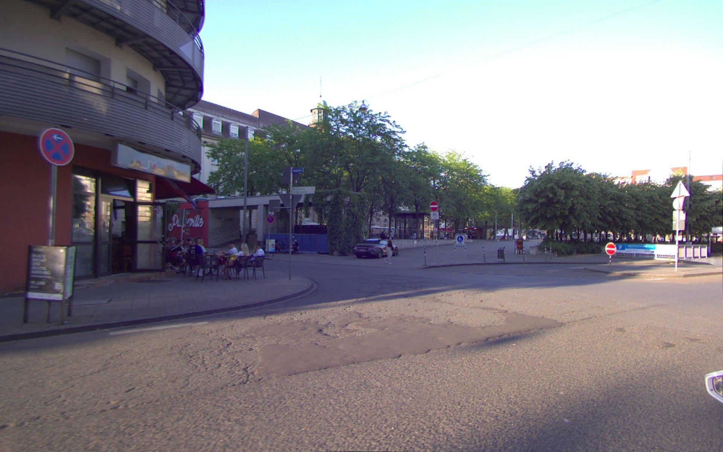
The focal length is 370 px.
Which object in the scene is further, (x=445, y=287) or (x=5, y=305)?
(x=445, y=287)

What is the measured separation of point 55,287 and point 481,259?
21003 mm

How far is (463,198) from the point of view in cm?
5324

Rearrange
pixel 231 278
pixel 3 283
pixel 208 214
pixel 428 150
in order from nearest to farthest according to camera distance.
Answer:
1. pixel 3 283
2. pixel 231 278
3. pixel 208 214
4. pixel 428 150

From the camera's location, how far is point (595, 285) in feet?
36.5

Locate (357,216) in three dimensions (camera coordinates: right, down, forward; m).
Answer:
(-0.59, -0.97, 31.18)

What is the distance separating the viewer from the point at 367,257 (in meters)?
24.4

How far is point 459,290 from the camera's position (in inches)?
381

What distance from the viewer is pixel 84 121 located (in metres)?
8.76

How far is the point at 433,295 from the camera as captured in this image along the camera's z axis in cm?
899

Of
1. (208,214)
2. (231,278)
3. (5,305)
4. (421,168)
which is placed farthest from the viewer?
(421,168)

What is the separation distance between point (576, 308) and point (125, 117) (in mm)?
11532

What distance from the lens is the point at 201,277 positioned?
11797 millimetres

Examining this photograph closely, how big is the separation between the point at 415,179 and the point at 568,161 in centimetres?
1431

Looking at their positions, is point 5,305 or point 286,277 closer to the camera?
point 5,305

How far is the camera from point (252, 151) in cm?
4613

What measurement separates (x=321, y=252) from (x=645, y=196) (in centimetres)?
3545

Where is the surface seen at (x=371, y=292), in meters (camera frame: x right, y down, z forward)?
(0.19, 1.59, 9.61)

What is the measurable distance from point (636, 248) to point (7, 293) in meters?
35.4

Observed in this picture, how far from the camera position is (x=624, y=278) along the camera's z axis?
13.6m

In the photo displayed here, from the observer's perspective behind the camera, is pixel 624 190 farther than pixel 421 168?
No

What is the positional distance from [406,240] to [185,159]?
2758 cm

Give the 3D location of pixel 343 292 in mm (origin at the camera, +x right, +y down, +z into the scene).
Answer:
(-560, 1625, 9894)
